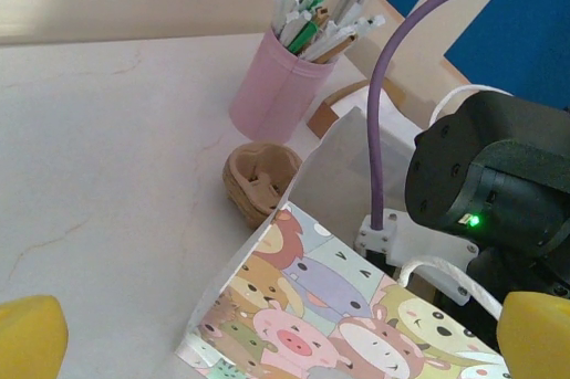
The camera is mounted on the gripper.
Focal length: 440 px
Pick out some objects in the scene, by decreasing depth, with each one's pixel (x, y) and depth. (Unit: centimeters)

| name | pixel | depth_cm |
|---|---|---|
| brown cardboard object | [324, 116] | 69.0 |
| pink cup | [277, 91] | 57.9 |
| brown baby shoe | [256, 177] | 55.6 |

